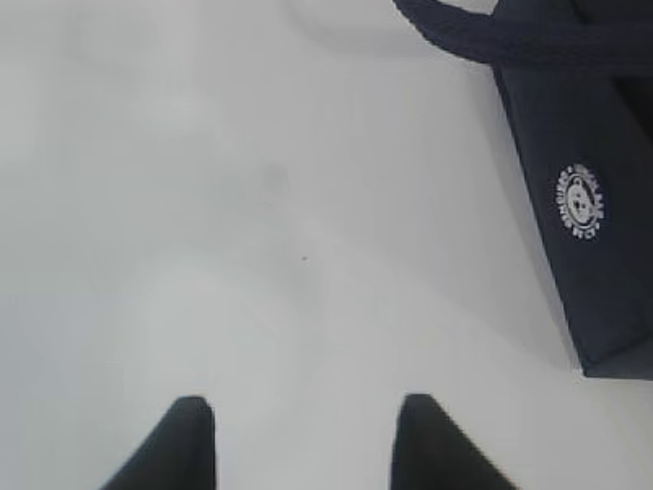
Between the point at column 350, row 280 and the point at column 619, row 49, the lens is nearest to the point at column 619, row 49.
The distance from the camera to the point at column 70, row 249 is 43.6 cm.
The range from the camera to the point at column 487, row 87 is 47.4 cm.
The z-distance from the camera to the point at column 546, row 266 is 42.7 cm.
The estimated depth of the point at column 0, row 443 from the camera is 39.4 cm.
